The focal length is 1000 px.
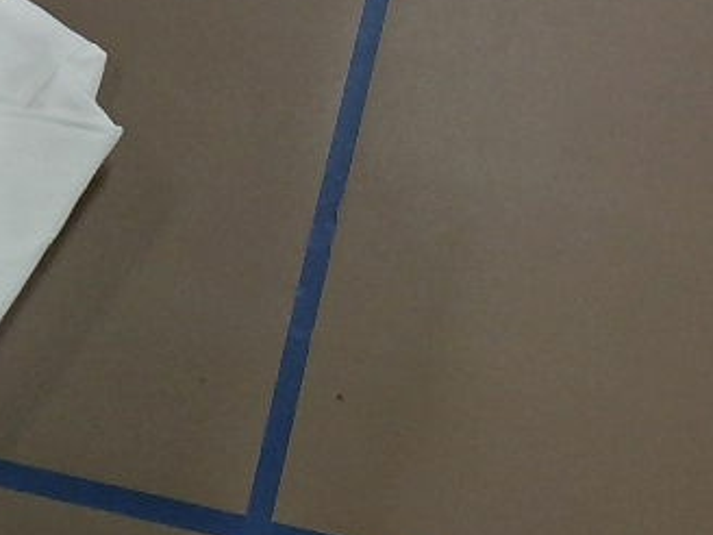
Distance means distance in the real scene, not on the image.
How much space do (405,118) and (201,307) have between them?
117 millimetres

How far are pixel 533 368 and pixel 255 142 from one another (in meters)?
0.15

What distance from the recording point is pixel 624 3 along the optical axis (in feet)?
1.47

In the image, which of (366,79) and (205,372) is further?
(366,79)

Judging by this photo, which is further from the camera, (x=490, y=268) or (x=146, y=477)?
(x=490, y=268)

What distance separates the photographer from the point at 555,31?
44.1cm

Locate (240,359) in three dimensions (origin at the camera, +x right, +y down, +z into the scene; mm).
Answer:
(-46, 37, 397)

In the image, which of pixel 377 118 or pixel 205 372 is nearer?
pixel 205 372

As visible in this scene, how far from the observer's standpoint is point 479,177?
0.42 meters

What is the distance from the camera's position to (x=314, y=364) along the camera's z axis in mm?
400

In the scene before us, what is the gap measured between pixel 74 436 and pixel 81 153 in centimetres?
11.1

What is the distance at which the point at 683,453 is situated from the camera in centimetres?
40.9

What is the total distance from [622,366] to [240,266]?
15.9cm

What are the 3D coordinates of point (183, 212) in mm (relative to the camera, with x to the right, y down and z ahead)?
(-71, -23, 407)

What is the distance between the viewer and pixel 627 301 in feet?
1.38

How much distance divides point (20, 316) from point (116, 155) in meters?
0.08

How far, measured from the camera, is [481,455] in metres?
0.40

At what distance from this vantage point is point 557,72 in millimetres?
437

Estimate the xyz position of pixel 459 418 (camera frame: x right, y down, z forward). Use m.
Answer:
(0.040, 0.059, 0.401)

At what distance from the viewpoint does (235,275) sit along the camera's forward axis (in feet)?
1.32

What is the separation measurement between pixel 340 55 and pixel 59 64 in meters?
0.12
